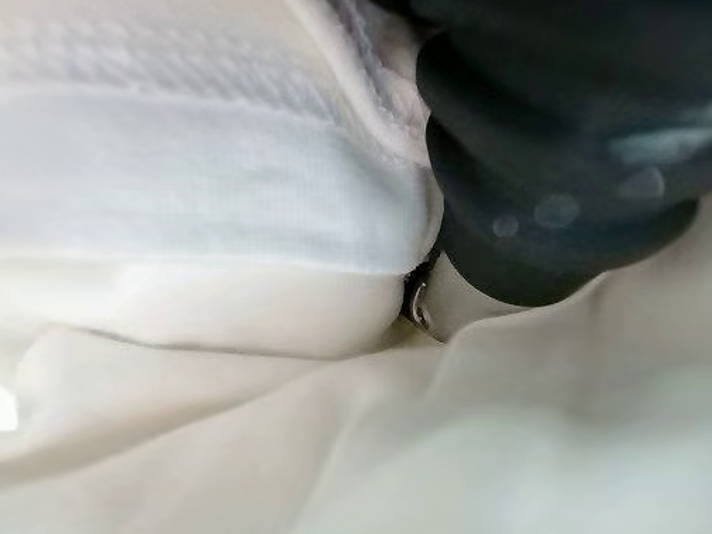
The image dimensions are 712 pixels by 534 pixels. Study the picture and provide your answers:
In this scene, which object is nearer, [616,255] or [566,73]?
[566,73]

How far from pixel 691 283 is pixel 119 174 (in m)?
0.128

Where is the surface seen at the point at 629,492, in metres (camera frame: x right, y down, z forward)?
(0.056, 0.046, 0.091)

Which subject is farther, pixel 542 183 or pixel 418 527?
pixel 418 527

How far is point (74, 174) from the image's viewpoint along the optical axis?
0.088m

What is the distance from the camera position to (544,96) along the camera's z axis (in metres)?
0.070

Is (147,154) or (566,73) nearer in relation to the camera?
(566,73)

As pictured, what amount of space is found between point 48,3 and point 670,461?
0.154m

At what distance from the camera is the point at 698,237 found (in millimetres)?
104

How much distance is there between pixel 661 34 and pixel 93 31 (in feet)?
0.302

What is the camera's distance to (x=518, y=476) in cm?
9.8

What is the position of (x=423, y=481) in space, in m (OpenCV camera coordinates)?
(0.016, 0.051, 0.104)

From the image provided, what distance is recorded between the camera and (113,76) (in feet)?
0.272

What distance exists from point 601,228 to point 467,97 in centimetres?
3.6

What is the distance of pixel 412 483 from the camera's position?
4.11 inches

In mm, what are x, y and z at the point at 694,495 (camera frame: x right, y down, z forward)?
(66, 45, 87)

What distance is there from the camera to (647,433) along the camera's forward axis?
0.313ft

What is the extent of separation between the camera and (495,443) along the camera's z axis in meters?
0.102

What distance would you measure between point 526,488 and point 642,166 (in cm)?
7.0

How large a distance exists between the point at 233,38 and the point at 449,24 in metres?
0.042

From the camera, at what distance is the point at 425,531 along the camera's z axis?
0.101 meters
